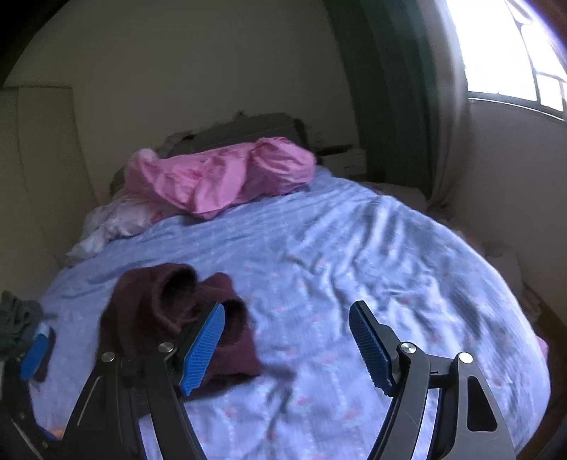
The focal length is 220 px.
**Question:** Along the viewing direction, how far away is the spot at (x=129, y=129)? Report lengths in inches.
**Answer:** 61.0 inches

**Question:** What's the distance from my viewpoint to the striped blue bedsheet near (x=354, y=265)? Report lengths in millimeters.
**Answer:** 430 millimeters

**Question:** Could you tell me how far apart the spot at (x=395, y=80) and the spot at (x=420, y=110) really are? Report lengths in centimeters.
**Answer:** 33.0 centimeters

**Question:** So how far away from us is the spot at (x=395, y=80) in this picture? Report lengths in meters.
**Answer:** 1.099 meters

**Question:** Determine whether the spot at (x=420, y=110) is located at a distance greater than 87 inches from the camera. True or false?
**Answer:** false

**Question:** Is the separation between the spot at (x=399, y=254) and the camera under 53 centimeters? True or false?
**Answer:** true

